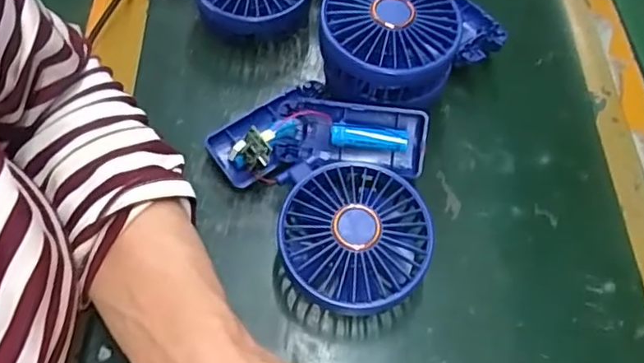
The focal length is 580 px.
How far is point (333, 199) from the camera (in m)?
0.34
